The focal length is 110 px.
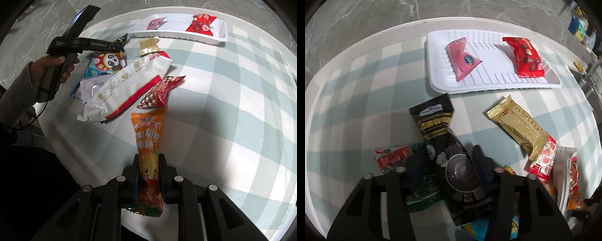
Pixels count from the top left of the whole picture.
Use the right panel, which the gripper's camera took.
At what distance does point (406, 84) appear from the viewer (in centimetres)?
19.6

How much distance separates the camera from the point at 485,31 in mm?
247

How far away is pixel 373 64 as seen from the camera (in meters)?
0.228

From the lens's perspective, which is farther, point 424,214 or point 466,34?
point 466,34

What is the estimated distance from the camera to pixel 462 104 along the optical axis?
0.178 meters

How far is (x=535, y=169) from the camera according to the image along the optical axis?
12.2 cm

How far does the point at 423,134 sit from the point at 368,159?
0.106m

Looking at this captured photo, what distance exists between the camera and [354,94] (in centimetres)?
18.8

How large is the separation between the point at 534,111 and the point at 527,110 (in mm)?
20

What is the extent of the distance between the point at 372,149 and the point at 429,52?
0.194m

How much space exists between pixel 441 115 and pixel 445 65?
13.2 cm

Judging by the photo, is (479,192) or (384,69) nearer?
(479,192)

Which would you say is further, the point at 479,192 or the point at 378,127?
the point at 378,127

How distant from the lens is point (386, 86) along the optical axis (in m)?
0.194

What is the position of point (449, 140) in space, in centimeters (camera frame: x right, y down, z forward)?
(-0.2, 2.3, 12.1)

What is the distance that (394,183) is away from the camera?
0.197ft

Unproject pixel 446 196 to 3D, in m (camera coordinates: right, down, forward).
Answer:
(-0.005, 0.085, 0.104)
